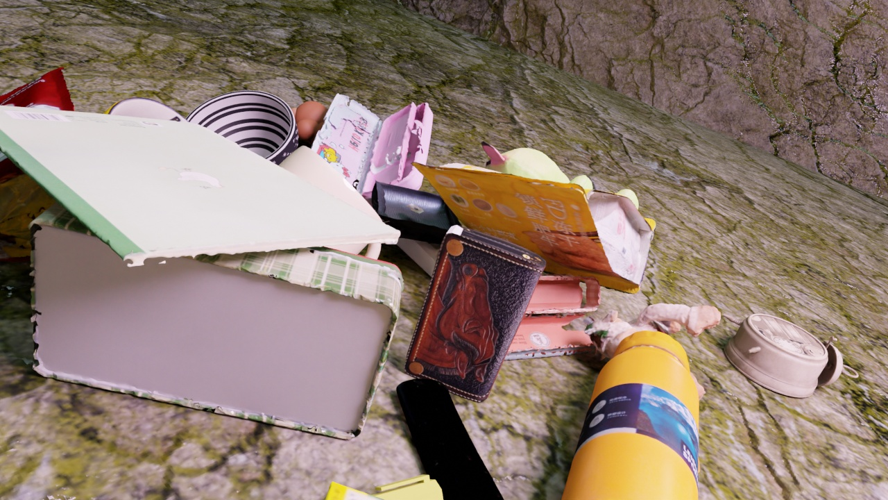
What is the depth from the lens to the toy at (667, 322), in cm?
56.7
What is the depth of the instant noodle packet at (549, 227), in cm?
59.6
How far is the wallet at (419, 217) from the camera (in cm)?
67.0
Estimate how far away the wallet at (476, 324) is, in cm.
46.4
